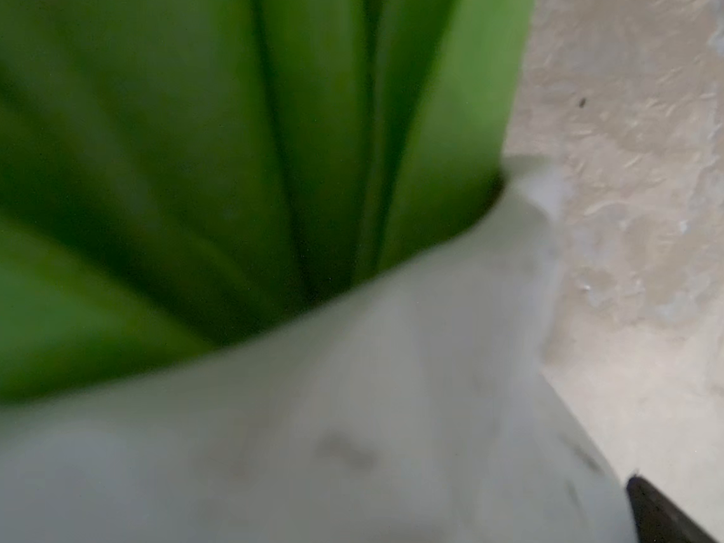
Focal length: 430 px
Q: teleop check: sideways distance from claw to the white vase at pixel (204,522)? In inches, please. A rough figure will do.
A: It's 1 inch left.
